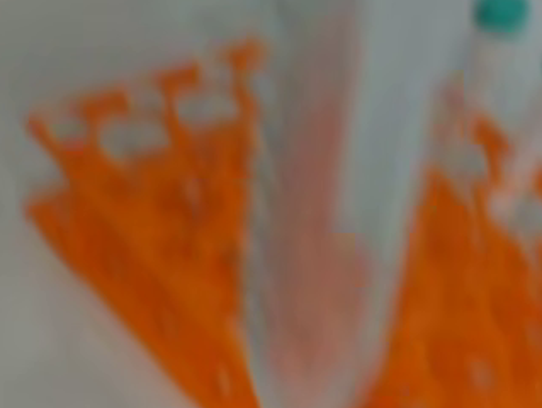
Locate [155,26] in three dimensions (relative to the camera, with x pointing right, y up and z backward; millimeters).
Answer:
(-58, 88, -522)

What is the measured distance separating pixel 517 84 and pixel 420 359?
9.62 inches

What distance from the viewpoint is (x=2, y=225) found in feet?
1.364

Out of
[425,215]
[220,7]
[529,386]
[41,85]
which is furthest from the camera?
[220,7]

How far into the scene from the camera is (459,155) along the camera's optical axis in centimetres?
42.3

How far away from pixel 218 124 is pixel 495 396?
6.03 inches

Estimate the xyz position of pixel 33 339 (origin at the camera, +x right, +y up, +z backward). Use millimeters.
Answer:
(-88, -50, -381)

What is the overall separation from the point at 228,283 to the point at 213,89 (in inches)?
3.99

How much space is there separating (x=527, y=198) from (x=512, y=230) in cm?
2.0

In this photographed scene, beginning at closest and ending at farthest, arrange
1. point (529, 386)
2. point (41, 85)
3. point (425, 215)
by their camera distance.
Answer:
point (529, 386), point (425, 215), point (41, 85)

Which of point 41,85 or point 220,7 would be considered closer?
point 41,85

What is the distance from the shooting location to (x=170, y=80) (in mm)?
416

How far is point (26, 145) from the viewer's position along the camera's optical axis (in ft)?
1.470

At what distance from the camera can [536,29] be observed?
586 millimetres

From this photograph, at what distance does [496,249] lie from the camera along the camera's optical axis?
1.275ft

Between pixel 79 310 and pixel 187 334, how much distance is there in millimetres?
55

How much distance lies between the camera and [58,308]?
1.288ft

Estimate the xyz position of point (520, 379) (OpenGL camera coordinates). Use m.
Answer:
(0.085, -0.060, -0.343)

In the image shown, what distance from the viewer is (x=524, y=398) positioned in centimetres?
33.7

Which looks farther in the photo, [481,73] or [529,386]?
[481,73]

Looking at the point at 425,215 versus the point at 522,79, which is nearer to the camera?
the point at 425,215

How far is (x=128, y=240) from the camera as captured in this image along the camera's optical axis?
355mm

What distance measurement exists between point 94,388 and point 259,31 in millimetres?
233
